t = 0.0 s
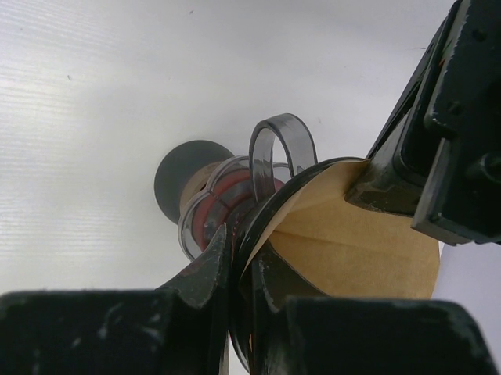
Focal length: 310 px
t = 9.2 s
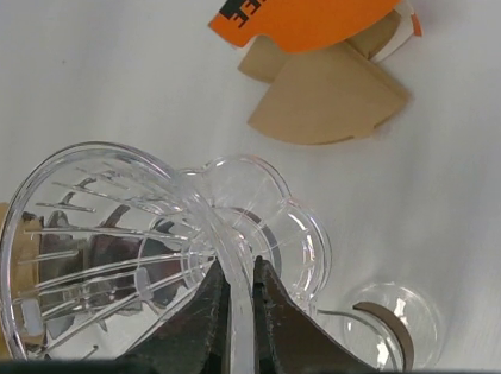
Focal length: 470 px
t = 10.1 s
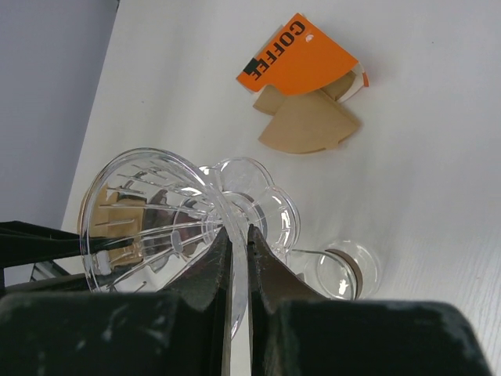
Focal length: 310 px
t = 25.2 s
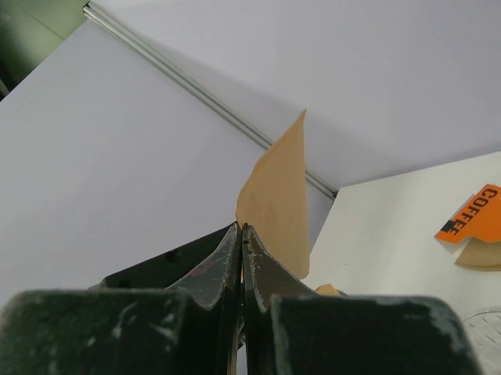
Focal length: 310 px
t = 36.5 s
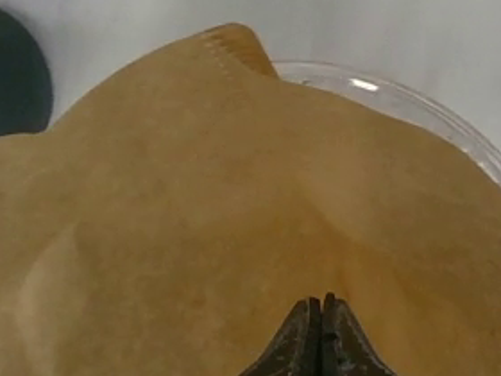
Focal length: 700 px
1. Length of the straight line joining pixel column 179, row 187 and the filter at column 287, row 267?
Approximately 3.4 cm.
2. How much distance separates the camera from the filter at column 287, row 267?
Approximately 15.8 cm.
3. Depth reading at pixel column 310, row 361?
Approximately 10.6 cm.
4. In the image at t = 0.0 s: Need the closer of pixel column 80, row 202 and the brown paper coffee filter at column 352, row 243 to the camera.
The brown paper coffee filter at column 352, row 243.
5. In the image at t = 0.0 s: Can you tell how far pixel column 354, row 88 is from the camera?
Approximately 36.9 cm.
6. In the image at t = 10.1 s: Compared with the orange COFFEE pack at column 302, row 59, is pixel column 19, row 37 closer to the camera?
No.
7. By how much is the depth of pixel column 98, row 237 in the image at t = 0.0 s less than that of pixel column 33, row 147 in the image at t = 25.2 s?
48.3 cm.
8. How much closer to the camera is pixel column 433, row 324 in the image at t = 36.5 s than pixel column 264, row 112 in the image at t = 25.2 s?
77.5 cm.
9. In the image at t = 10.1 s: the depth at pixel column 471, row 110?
Approximately 35.9 cm.
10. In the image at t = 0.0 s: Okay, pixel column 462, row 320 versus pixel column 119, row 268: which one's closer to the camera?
Pixel column 462, row 320.
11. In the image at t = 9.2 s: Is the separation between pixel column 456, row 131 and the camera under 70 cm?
Yes.
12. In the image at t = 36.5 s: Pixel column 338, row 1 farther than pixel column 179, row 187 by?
Approximately 18.8 cm.
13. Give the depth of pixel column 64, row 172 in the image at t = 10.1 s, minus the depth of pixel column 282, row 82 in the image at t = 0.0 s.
47.6 cm.
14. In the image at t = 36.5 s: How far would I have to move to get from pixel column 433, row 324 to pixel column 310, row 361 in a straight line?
Approximately 3.8 cm.
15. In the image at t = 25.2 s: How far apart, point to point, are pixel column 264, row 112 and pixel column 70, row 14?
Approximately 158.9 cm.
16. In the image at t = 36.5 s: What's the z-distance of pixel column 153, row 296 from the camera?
Approximately 15.1 cm.
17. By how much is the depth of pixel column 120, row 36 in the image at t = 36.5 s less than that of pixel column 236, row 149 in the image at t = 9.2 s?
12.2 cm.
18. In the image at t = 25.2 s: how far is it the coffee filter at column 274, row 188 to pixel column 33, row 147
Approximately 82.9 cm.
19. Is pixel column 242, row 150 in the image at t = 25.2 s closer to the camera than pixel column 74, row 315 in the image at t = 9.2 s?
No.
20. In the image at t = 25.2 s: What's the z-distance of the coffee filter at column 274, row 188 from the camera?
Approximately 17.2 cm.
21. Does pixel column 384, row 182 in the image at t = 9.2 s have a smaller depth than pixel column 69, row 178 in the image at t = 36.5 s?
No.
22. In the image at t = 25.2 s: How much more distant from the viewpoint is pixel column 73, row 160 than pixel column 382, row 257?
Approximately 10.6 cm.
